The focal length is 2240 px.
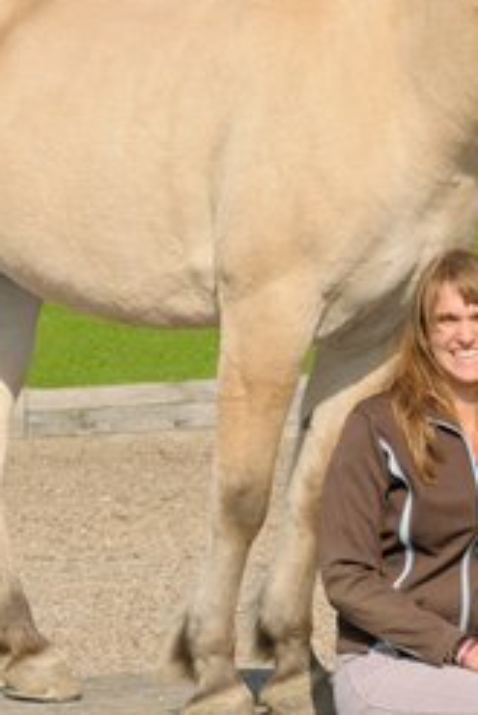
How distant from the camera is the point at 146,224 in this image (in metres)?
4.81

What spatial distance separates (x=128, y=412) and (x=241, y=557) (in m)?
7.98

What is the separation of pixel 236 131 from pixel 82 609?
13.0ft

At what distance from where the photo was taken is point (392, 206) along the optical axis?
4.51m

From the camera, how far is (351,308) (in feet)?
15.1

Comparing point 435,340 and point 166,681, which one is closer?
point 435,340

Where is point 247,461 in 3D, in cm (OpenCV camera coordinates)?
(2, 21, 459)

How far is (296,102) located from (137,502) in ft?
20.5

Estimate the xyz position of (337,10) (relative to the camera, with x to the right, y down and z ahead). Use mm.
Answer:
(207, -728, 4671)

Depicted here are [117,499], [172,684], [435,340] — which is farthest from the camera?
[117,499]

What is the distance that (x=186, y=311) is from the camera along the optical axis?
484 cm

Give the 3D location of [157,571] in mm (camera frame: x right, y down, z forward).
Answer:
(-327, 861, 9048)

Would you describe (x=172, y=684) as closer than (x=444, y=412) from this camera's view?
No

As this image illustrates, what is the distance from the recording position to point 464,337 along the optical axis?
4354 mm

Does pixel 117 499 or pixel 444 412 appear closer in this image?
pixel 444 412

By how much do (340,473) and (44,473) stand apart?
7168 millimetres

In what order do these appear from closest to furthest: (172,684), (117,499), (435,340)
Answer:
(435,340) < (172,684) < (117,499)

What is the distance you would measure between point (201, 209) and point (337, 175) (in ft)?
1.16

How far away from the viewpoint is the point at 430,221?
459cm

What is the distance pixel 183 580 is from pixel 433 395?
4.66m

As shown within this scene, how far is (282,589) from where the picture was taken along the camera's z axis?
5015 mm

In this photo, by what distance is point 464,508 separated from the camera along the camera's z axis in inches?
172

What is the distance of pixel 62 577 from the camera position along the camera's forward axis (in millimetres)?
8902
